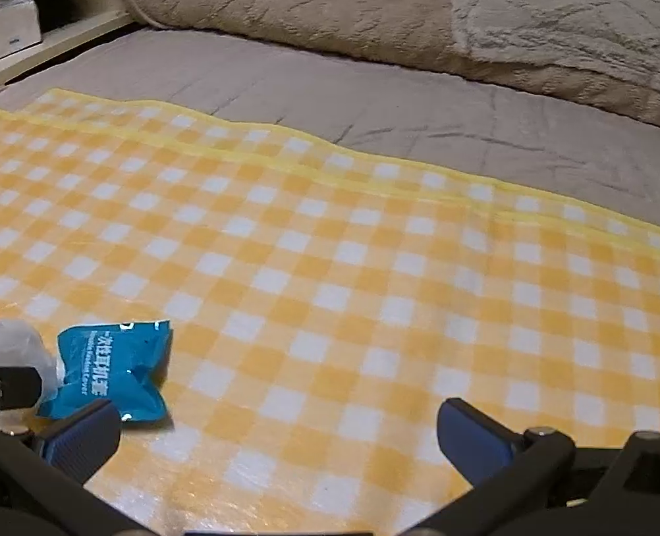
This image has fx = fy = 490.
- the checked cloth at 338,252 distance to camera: 313 mm
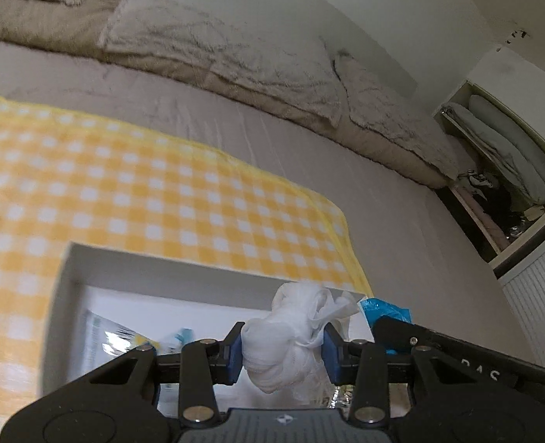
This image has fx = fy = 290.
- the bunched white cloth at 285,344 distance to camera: 124 mm
